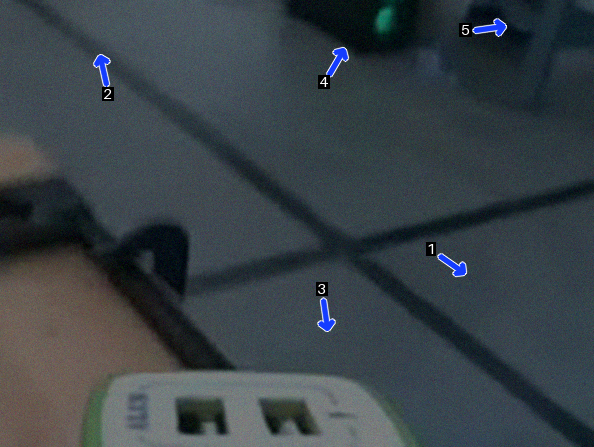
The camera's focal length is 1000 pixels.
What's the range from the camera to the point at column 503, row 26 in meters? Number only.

4.12

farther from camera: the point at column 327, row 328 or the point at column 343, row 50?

point at column 343, row 50

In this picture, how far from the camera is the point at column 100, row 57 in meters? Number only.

3.33

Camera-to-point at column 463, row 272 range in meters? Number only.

2.54

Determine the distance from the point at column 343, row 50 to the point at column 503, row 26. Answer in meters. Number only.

0.76

